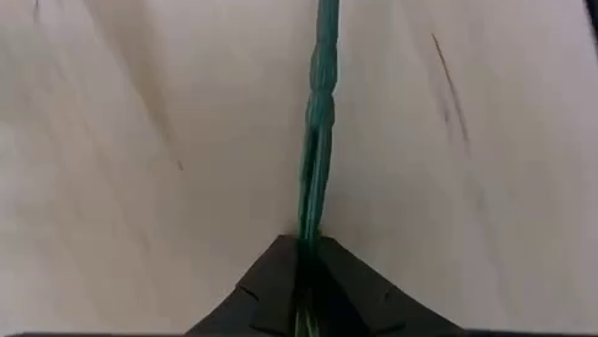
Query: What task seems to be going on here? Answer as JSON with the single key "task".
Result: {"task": "gripping or handling a thin green cord-like strand"}
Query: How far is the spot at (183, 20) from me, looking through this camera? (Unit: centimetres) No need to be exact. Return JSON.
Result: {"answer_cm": 10}
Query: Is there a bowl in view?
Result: No, there isn't one.
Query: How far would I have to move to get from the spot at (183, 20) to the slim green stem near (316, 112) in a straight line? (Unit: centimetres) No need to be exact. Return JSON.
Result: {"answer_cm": 4}
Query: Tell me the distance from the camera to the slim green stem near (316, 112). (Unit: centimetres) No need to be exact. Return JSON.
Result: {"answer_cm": 11}
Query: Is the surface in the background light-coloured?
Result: Yes, it is pale.
